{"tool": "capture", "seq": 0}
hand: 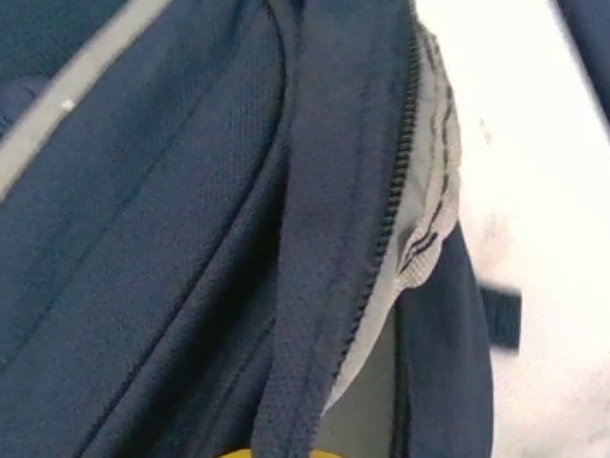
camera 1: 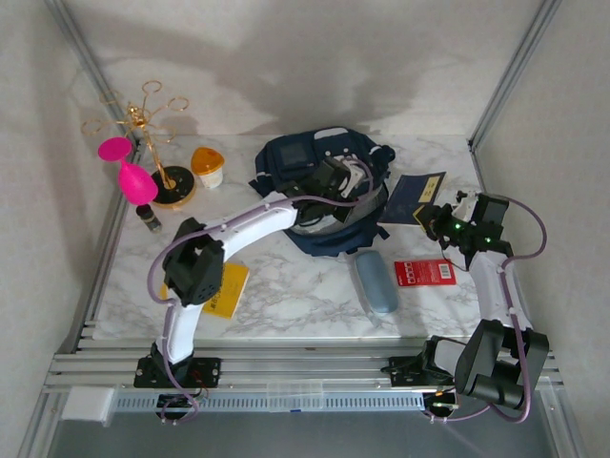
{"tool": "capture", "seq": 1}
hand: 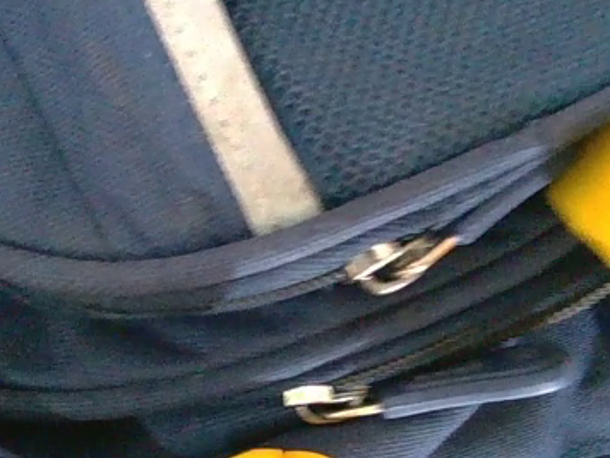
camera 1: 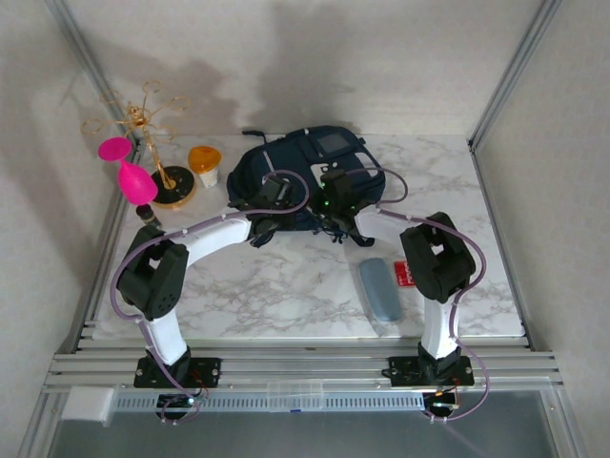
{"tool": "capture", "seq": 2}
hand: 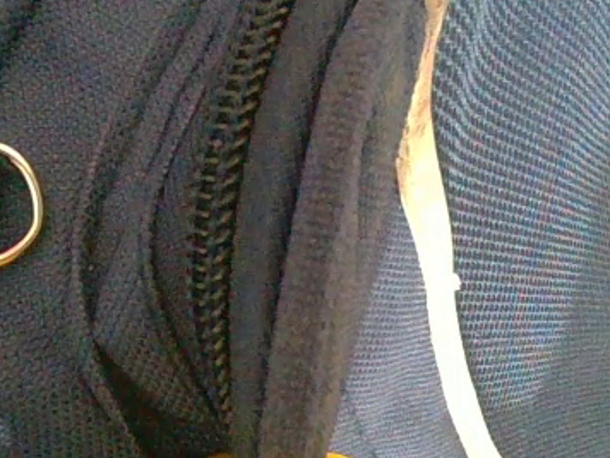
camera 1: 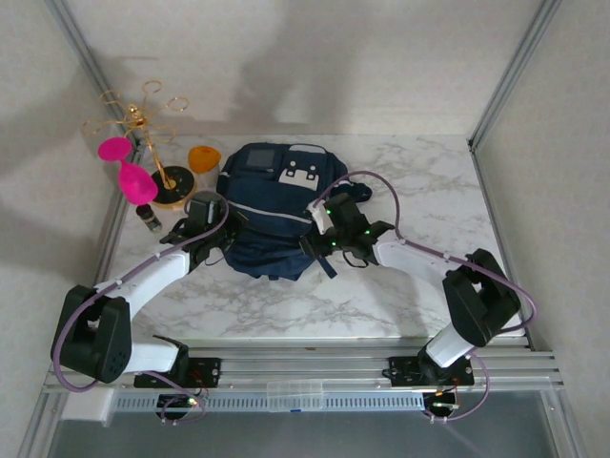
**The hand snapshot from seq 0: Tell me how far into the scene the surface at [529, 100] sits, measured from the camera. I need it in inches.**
About 11.8 inches.

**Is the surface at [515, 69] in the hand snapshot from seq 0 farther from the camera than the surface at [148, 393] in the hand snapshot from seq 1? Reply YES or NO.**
YES.

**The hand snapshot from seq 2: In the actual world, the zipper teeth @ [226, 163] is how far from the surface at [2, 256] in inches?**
About 1.2 inches.

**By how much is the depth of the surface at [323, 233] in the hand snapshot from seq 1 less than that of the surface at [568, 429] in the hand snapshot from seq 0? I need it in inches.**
6.4 inches.

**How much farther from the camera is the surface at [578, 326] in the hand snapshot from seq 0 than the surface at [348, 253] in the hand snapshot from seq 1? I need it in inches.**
6.8 inches.

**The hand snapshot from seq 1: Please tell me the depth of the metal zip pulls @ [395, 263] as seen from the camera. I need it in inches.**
About 3.9 inches.

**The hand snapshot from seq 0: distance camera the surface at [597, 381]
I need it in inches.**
About 10.2 inches.

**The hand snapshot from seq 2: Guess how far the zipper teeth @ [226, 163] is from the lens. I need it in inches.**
About 2.8 inches.

